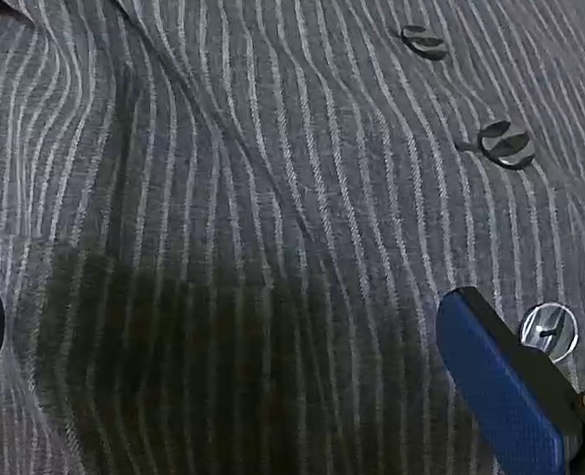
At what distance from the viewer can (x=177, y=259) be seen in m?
0.156

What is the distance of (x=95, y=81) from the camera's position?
147 millimetres

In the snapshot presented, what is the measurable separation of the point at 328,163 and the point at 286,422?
7.9cm

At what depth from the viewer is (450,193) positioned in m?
0.161

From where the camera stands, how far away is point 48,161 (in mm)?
142

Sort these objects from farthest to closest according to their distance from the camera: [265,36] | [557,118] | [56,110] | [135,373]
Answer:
[557,118] → [265,36] → [56,110] → [135,373]

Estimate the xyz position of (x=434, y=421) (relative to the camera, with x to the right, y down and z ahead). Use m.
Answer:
(0.044, 0.057, 0.149)

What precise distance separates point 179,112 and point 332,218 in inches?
2.58

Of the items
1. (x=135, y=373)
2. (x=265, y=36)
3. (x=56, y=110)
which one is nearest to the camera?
(x=135, y=373)

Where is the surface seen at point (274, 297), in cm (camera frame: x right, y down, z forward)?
(-0.5, 1.8, 15.6)

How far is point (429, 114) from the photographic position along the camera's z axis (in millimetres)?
170

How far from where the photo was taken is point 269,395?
14.7cm

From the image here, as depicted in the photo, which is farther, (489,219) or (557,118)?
(557,118)

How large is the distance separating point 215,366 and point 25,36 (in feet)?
0.462

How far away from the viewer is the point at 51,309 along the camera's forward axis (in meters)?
0.112

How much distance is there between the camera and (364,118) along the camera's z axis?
16.4 cm

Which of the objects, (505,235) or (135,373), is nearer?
(135,373)

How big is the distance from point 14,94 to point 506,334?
0.562ft

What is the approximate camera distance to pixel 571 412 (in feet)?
0.244

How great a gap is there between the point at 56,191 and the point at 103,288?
0.119ft

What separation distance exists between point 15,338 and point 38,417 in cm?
2.0

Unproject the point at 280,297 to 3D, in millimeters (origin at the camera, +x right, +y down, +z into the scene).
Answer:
(-3, 18, 157)

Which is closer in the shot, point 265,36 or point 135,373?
point 135,373
